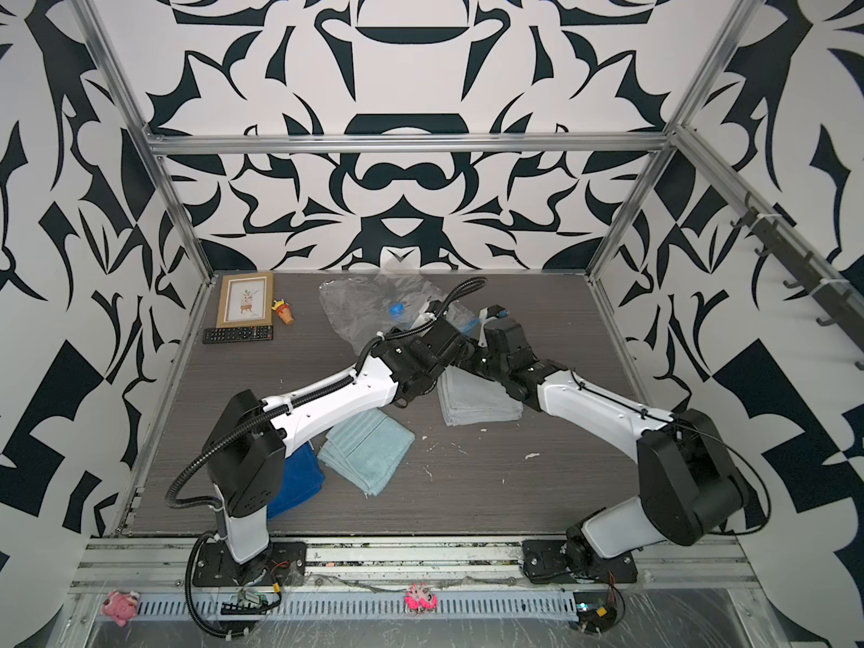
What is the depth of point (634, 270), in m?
1.09
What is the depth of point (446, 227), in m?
1.15
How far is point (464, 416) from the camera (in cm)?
91.9
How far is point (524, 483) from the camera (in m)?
0.85
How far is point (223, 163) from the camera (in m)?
1.00
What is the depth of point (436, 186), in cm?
105.1
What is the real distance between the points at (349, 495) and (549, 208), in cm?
88.4
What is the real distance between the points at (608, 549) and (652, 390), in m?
0.56
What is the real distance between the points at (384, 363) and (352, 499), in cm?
40.9
